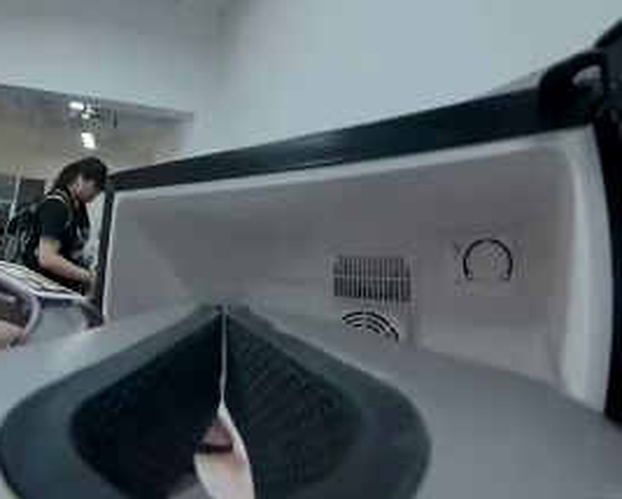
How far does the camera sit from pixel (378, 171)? Around 18.6 centimetres.
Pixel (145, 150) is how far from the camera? It's roughly 388.1 centimetres from the lens.
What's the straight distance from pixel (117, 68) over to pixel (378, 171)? Around 289.2 centimetres, point to point.
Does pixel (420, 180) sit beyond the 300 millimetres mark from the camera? No.
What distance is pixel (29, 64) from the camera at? The depth is 182.7 centimetres.
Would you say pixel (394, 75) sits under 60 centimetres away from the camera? No.
